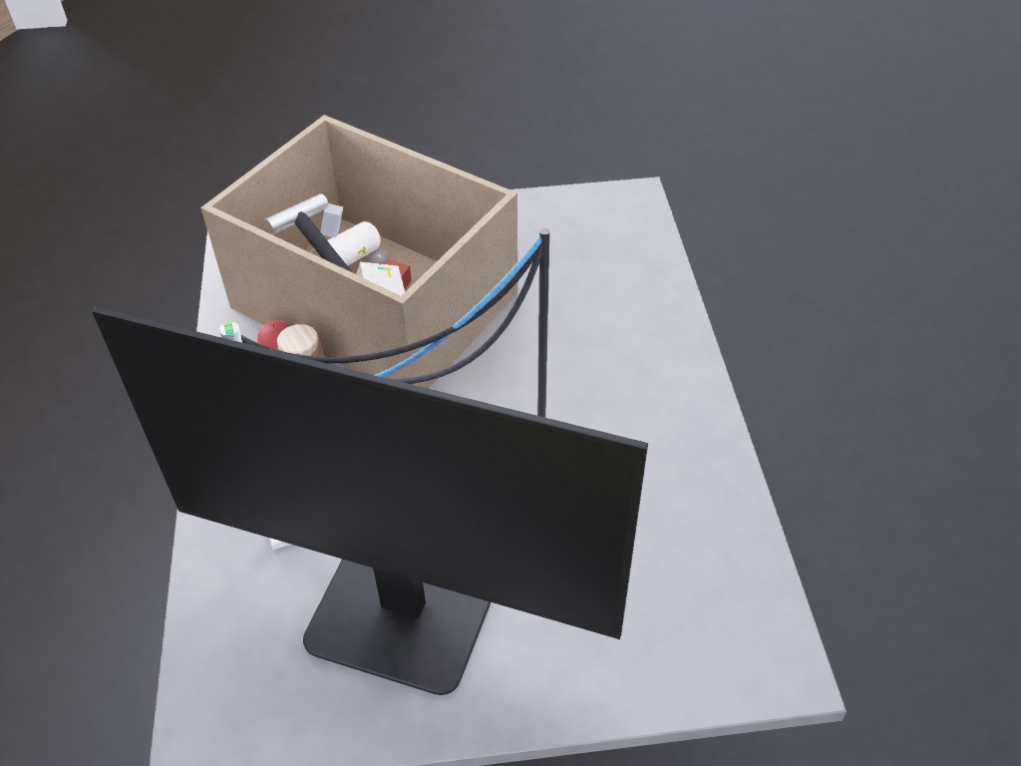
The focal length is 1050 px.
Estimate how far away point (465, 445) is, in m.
1.061
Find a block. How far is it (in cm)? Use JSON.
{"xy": [331, 220], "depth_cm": 175.2}
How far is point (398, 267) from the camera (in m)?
1.774
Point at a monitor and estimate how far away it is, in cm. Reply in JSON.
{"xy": [389, 494], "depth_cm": 117.7}
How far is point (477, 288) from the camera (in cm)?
168.7
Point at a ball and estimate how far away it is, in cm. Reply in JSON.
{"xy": [378, 256], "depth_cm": 184.1}
